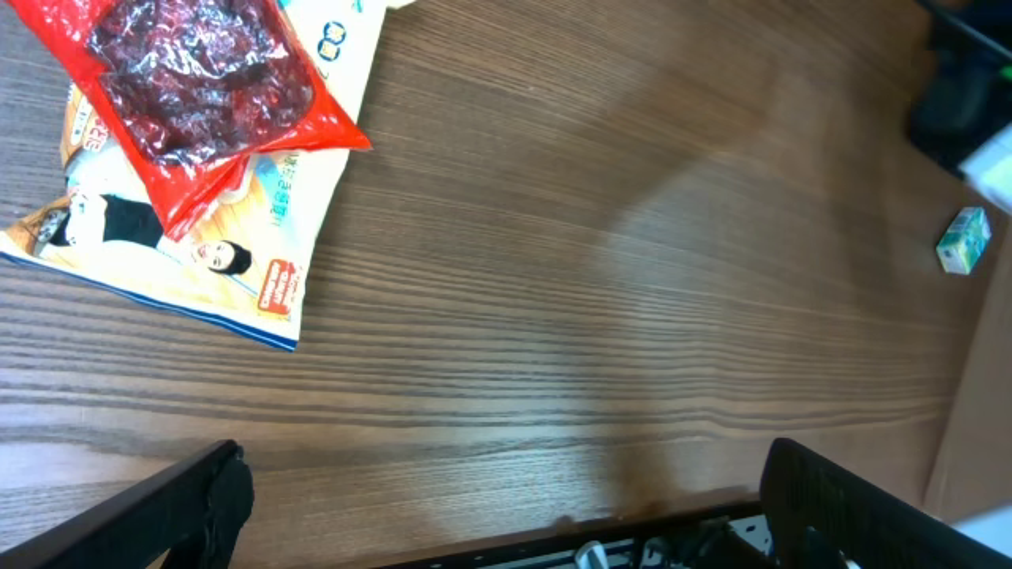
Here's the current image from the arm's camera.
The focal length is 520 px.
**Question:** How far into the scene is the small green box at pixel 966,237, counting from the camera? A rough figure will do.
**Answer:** 64 cm

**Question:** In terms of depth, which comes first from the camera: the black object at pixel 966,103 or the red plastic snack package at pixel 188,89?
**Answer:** the red plastic snack package

